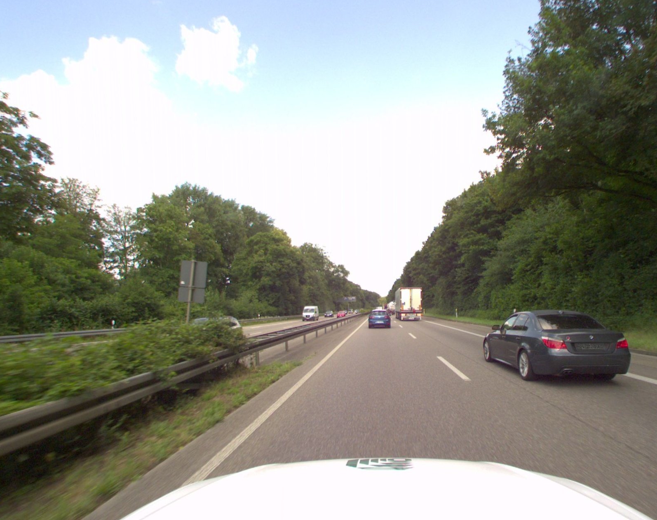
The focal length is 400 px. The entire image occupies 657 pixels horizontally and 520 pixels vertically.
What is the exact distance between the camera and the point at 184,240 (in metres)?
75.6

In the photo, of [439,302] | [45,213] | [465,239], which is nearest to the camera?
[45,213]

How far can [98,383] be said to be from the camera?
4.41 meters

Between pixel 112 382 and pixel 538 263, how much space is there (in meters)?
29.4

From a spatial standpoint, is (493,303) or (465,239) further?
(465,239)

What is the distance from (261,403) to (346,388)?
1.63 metres

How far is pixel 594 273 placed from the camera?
20464mm

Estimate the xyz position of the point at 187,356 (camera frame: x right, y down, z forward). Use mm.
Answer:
(-2366, 1649, 7006)

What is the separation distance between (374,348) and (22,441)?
40.1 feet

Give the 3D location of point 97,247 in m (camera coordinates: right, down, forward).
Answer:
(-33.72, -1.40, 64.38)

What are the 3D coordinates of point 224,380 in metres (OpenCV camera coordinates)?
(-2.21, 2.59, 8.71)

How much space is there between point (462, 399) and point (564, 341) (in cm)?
204

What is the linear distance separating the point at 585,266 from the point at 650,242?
5.22 m

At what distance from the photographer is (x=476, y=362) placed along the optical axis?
10.1m

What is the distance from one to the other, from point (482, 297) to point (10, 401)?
43.6 meters

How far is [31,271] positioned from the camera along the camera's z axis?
41.3 metres

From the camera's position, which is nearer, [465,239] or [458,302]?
[465,239]

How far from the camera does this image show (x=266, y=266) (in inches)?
2823

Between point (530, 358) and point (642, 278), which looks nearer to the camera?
point (530, 358)

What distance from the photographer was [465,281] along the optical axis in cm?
4881

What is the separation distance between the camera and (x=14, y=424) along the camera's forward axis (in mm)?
3423

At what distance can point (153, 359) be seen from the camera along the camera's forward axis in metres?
6.02

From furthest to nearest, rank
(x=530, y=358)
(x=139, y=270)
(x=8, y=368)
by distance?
(x=139, y=270) → (x=530, y=358) → (x=8, y=368)
